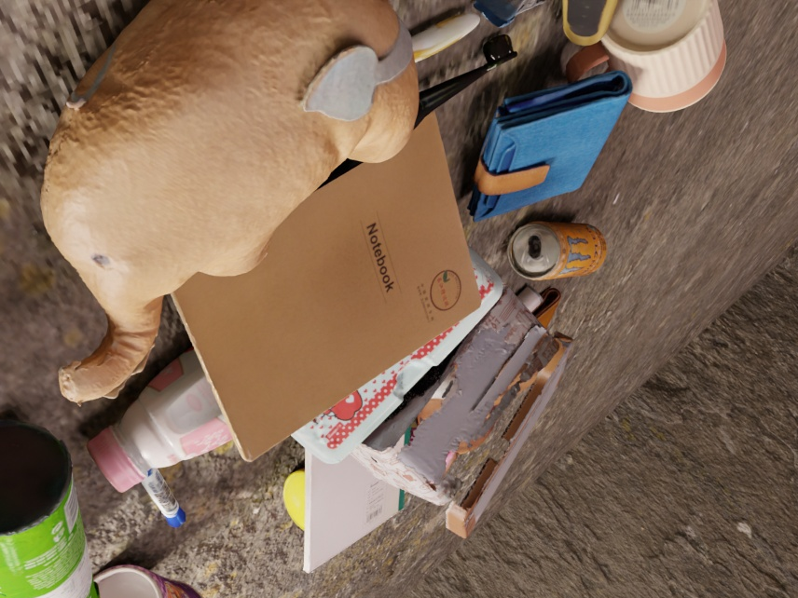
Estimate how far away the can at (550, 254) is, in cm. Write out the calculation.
Edges: (506, 250), (607, 250)
True span across the view: about 10.4 cm
Span in pixels = 607 - 506 = 101 px
Focal length: about 860 px
Depth = focal length * true span / span in pixels = 860 * 10.4 / 101 = 88.6 cm
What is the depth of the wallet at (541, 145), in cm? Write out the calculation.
Edges: (473, 219), (629, 77)
True span across the view: about 15.7 cm
Span in pixels = sqrt((629 - 473)^2 + (219 - 77)^2) = 211 px
Depth = focal length * true span / span in pixels = 860 * 15.7 / 211 = 64.0 cm
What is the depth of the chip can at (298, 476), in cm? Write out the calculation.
Edges: (283, 485), (408, 440)
True span across the view: about 15.2 cm
Span in pixels = sqrt((408 - 283)^2 + (485 - 440)^2) = 133 px
Depth = focal length * true span / span in pixels = 860 * 15.2 / 133 = 98.3 cm
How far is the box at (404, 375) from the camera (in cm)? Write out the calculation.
Edges: (492, 269), (311, 454)
True span across the view: about 20.1 cm
Span in pixels = sqrt((492 - 311)^2 + (454 - 269)^2) = 259 px
Depth = focal length * true span / span in pixels = 860 * 20.1 / 259 = 66.7 cm
